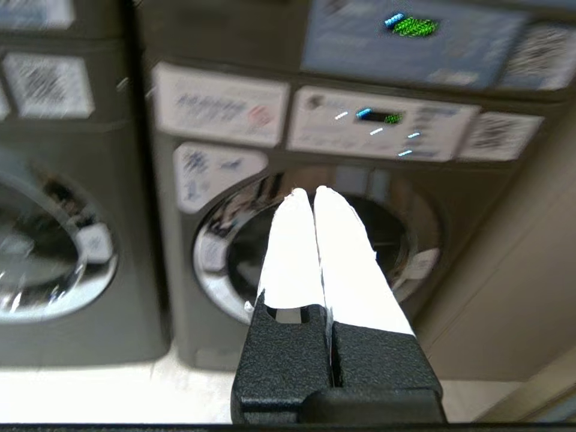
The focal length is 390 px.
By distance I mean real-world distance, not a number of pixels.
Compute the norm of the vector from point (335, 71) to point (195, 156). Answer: approximately 26 centimeters
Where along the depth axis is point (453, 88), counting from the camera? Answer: approximately 58 centimeters
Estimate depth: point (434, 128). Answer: approximately 62 centimeters
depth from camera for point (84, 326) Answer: approximately 100 centimeters
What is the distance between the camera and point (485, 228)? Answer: approximately 87 centimeters
